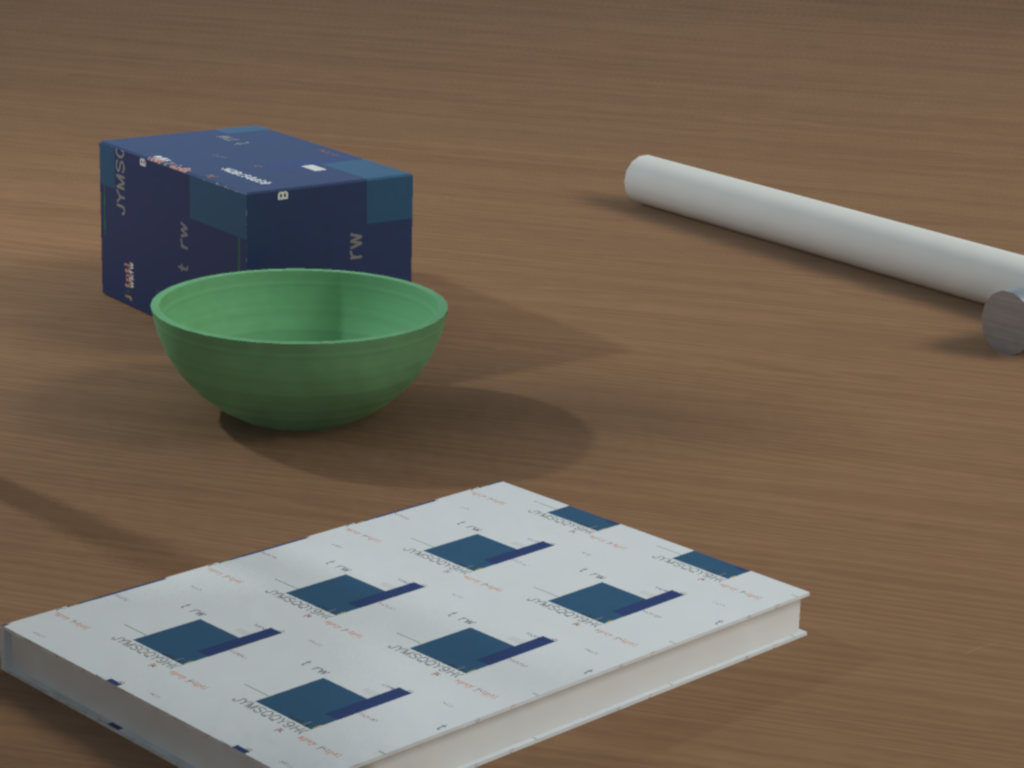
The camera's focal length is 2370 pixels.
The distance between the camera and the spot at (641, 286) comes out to 1.062 m.
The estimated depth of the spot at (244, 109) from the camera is 1.462 m.
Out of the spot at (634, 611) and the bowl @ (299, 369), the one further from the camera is the bowl @ (299, 369).
